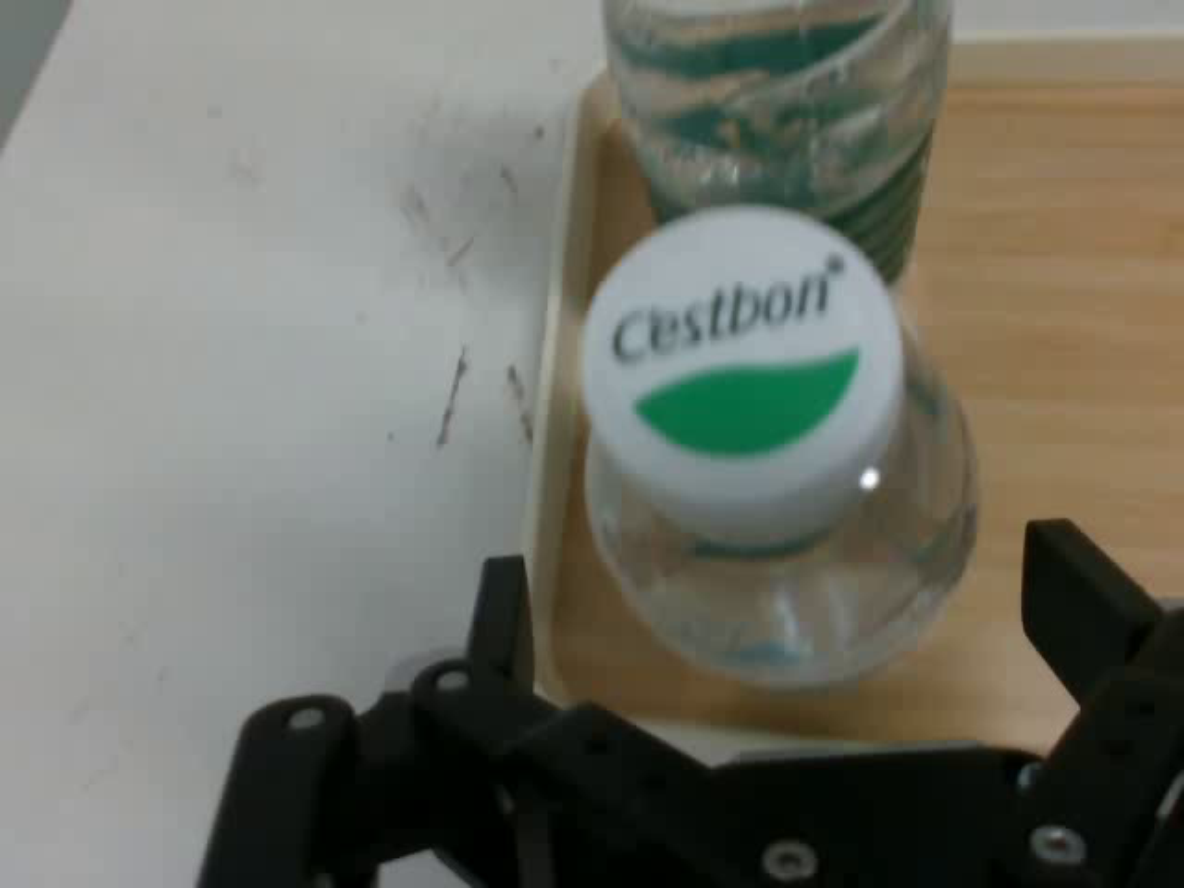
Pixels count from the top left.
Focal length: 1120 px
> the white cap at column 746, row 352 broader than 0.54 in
Yes.
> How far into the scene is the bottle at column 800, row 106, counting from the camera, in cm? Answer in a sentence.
The range from the camera to the bottle at column 800, row 106 is 17.7 cm.
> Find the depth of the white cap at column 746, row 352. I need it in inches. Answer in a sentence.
From the lens, the white cap at column 746, row 352 is about 4.2 in away.
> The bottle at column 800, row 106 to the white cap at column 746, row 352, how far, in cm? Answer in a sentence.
The segment joining the bottle at column 800, row 106 and the white cap at column 746, row 352 has a length of 8.5 cm.
